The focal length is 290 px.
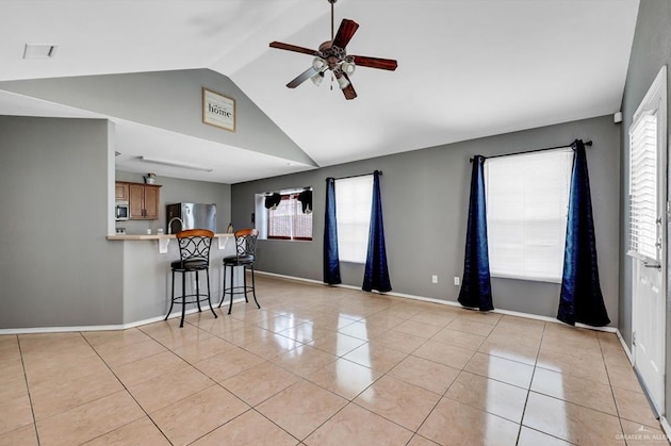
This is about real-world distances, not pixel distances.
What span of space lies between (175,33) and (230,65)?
1.21m

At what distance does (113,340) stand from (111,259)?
0.89m

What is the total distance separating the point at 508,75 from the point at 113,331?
198 inches

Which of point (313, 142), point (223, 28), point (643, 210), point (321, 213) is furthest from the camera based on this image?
point (321, 213)

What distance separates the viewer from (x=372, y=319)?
367cm

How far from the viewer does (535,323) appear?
11.5 feet

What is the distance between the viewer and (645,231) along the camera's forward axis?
6.90ft

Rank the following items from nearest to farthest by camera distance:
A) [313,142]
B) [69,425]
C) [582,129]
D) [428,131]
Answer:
[69,425] → [582,129] → [428,131] → [313,142]

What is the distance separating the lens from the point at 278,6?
8.42 ft

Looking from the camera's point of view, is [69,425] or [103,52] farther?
[103,52]

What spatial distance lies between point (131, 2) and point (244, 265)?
10.3ft

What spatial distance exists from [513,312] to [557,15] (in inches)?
127

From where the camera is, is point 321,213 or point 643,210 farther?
point 321,213

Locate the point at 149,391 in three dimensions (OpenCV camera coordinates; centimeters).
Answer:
(-133, 121, 208)

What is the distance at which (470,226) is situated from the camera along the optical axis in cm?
398

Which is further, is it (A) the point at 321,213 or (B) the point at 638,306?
(A) the point at 321,213

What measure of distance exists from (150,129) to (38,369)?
2.58 metres

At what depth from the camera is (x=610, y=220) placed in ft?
10.4

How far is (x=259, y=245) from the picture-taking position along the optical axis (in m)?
7.16

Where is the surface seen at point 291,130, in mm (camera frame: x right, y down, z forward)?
(-726, -1522, 4790)

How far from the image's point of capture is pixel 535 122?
3.55 m

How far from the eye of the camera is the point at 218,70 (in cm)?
391

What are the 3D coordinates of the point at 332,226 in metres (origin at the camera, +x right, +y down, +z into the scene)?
(-0.05, 0.06, 5.59)
